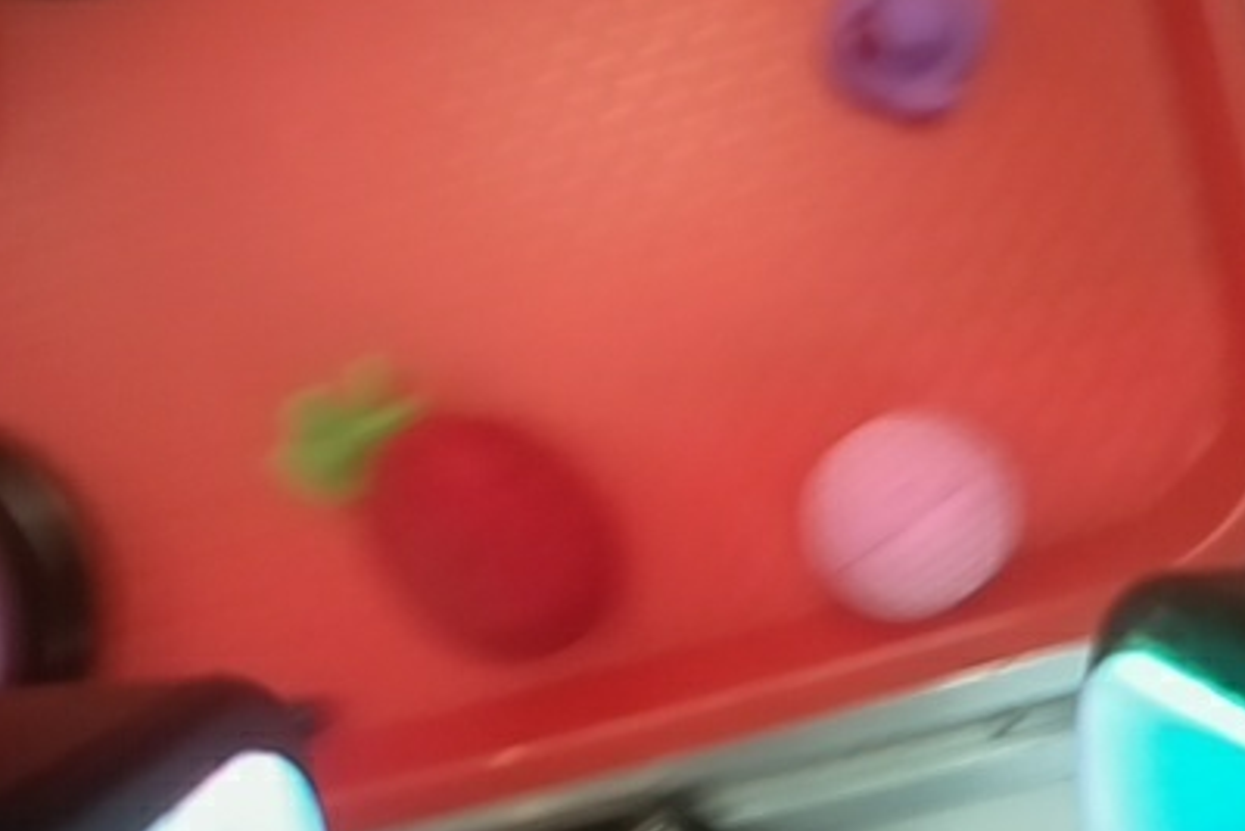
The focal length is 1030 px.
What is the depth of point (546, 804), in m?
0.225
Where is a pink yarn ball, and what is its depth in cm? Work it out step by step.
Location: (910, 505)
Endpoints: (834, 591), (986, 439)
Span in the image = √((986 - 834)² + (591 - 439)²) = 215 px
True span ≈ 4.3 cm
Distance = focal length × true span / span in the image = 1030 × 4.3 / 215 = 20.6 cm
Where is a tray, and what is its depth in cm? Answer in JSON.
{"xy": [468, 107], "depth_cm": 23.0}
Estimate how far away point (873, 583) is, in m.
0.201
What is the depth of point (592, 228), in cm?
23.2
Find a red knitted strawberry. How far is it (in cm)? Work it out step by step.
Location: (490, 527)
Endpoints: (339, 386), (590, 624)
Span in the image = √((590 - 339)² + (624 - 386)²) = 346 px
True span ≈ 7.1 cm
Distance = focal length × true span / span in the image = 1030 × 7.1 / 346 = 21.1 cm
